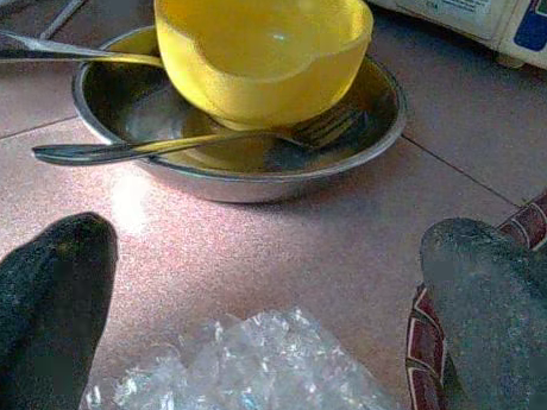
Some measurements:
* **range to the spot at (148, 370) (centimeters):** 12.4
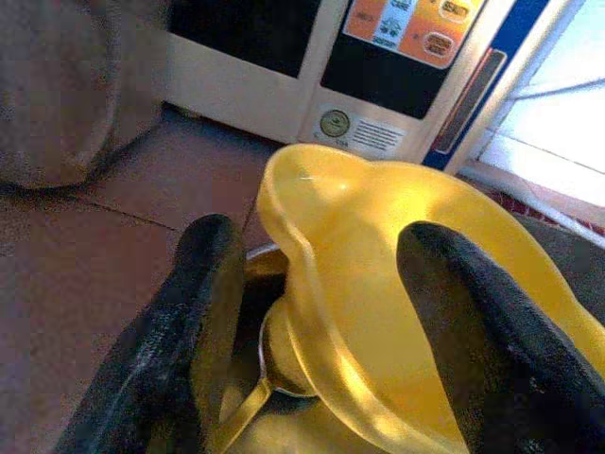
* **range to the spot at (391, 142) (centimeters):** 25.0
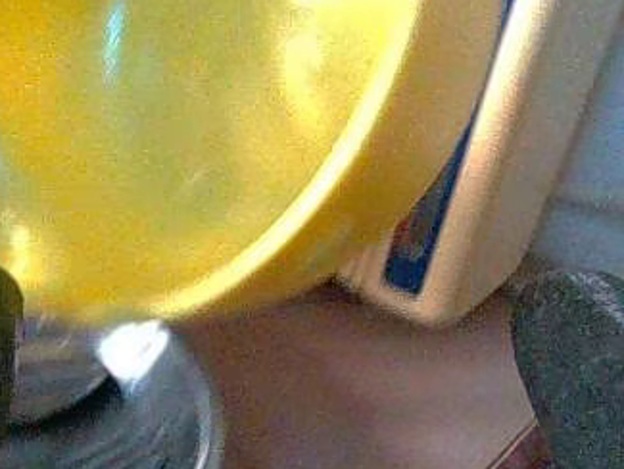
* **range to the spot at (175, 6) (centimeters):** 18.0
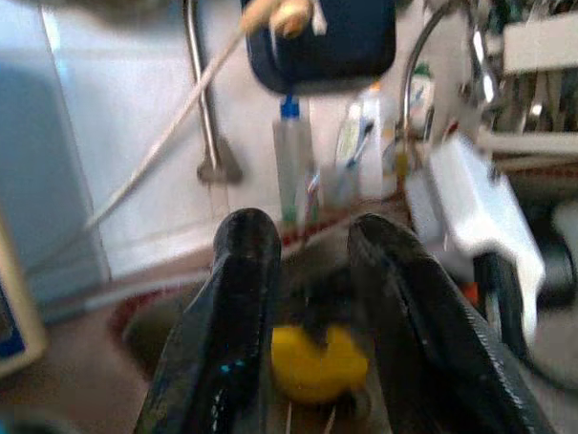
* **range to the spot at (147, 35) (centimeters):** 47.9
